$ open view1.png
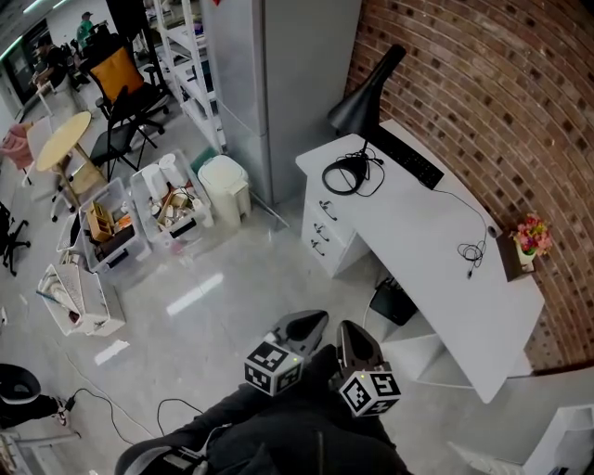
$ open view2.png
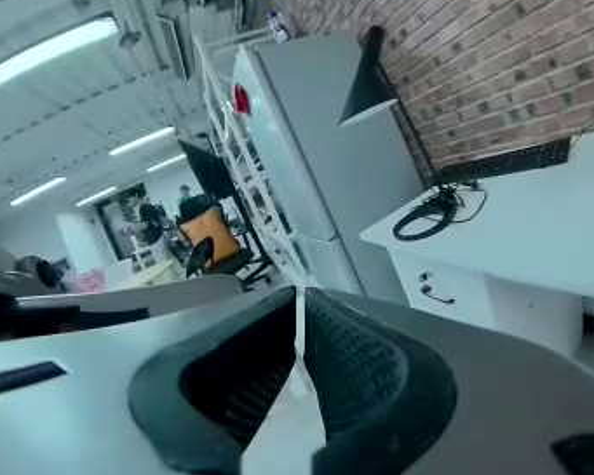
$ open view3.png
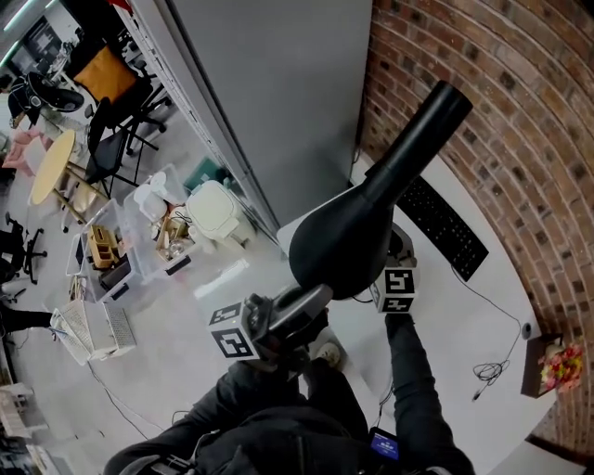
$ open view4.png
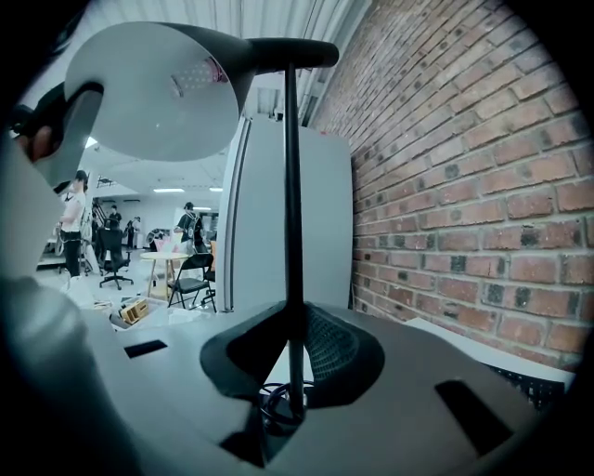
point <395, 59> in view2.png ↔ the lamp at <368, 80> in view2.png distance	62.7 cm
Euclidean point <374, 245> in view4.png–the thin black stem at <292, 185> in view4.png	53.9 cm
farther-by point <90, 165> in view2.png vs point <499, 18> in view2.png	339.1 cm
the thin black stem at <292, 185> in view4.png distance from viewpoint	10.1 cm
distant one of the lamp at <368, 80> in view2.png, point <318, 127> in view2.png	Point <318, 127> in view2.png
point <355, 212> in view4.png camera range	66.4 cm
